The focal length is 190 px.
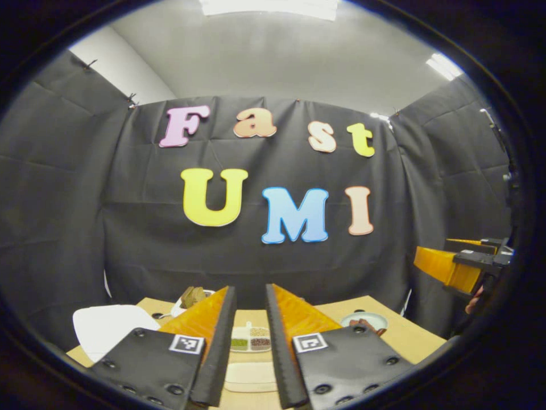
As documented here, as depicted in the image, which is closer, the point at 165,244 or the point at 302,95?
the point at 165,244

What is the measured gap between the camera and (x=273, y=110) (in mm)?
1030

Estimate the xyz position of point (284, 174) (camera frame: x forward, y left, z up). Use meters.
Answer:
(0.971, -0.062, 0.187)

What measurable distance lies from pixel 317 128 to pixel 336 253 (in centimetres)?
85.2

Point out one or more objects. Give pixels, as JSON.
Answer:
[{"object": "white rice cooker", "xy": [110, 327]}, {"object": "desk", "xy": [405, 336]}]

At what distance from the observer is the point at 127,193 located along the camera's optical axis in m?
0.792

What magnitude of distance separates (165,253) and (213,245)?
27.7 centimetres

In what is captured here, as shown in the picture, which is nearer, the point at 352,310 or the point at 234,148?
the point at 352,310

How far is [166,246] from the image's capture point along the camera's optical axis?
2.669ft

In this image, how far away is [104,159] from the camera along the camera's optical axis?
71.5 centimetres

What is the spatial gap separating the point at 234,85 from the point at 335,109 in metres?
1.908

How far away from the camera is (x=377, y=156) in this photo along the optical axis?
1.055 metres

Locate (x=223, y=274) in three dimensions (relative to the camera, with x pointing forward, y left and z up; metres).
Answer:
(0.861, 0.249, -0.417)

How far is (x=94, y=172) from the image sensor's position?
64.0 centimetres

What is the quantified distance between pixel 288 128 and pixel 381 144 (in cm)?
68.1

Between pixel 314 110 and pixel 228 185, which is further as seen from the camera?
pixel 314 110

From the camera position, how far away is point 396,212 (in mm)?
936

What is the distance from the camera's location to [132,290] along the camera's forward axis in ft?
2.359
